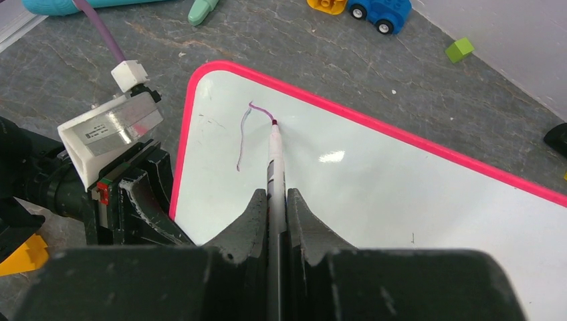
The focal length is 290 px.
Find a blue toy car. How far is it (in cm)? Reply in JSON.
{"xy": [386, 13], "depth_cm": 43.8}
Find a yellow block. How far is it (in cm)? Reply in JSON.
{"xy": [28, 257], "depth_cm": 32.3}
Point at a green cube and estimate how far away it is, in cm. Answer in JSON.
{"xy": [461, 48], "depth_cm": 44.3}
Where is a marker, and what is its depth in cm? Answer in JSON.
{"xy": [276, 168], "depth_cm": 15.4}
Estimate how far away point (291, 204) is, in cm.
11.9
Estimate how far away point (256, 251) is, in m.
0.077
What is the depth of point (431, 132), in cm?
43.4
